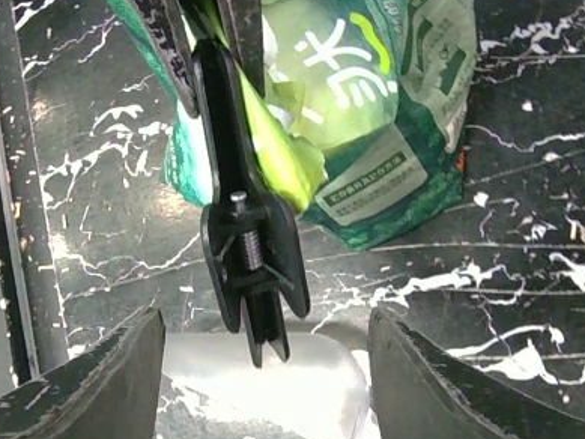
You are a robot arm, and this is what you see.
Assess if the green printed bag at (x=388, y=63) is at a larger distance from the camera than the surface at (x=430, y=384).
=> yes
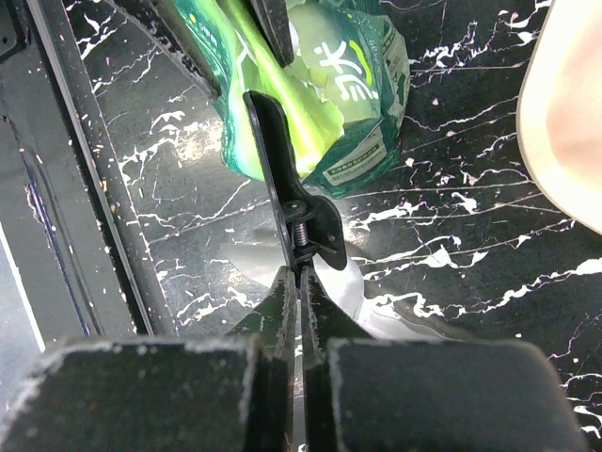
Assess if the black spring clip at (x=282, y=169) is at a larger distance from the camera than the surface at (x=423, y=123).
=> no
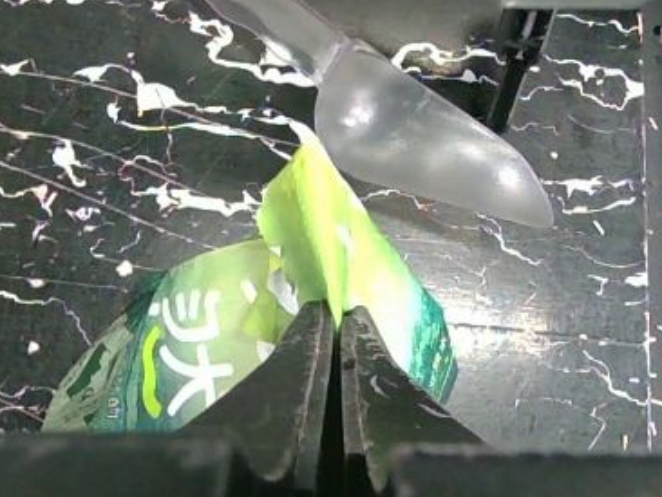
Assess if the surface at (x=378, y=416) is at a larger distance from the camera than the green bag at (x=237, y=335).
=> no
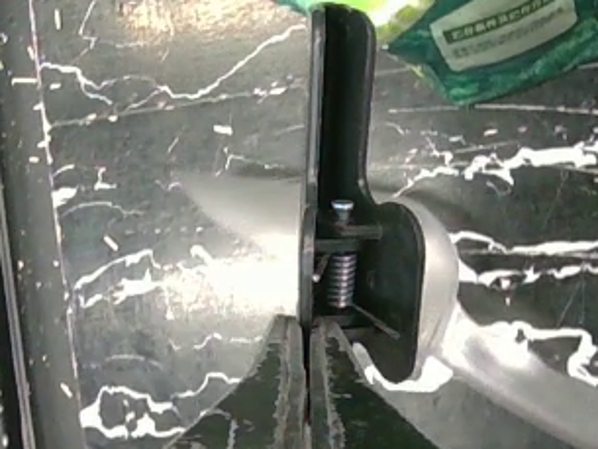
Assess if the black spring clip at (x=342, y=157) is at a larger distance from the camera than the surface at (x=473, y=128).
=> no
